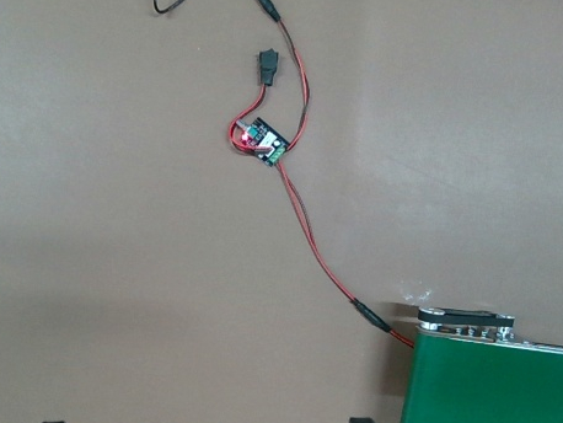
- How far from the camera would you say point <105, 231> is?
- Close to 0.553 meters.
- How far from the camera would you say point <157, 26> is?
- Close to 0.551 meters.
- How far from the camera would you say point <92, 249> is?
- Close to 0.553 meters.
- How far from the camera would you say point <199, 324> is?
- Close to 0.568 meters.
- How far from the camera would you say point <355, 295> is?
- Close to 0.584 meters.
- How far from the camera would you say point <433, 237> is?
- Close to 0.590 meters.
